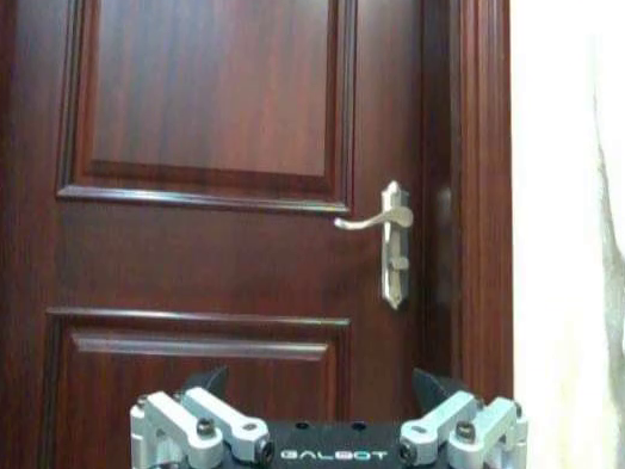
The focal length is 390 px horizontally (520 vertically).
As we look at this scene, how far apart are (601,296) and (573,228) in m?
0.079

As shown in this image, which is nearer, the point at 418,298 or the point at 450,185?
the point at 450,185

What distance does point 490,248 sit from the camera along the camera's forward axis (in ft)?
1.670

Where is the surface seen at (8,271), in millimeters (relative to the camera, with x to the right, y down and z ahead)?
(-423, 39, 524)

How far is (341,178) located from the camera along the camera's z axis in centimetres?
60.6

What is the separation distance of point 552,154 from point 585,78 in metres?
0.099

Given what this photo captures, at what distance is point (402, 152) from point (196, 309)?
0.365 metres

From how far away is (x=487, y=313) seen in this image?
0.501 meters

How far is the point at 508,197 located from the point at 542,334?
14.5cm

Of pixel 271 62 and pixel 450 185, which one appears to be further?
pixel 271 62

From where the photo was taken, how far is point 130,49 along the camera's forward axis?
1.888 ft

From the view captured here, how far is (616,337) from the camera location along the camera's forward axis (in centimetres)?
53.3

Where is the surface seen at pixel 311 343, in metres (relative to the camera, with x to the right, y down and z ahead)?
(-0.001, 0.122, 0.577)

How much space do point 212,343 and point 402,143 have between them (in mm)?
372

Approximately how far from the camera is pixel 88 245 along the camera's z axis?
0.543m

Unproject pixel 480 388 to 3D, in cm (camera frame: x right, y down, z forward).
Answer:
(21.1, 14.6, 49.0)

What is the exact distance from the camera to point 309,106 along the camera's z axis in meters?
0.609

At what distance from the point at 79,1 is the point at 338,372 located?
56.5cm

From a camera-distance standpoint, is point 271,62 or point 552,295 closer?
point 552,295

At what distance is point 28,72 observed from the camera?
1.808ft

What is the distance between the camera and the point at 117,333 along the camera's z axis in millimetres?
539
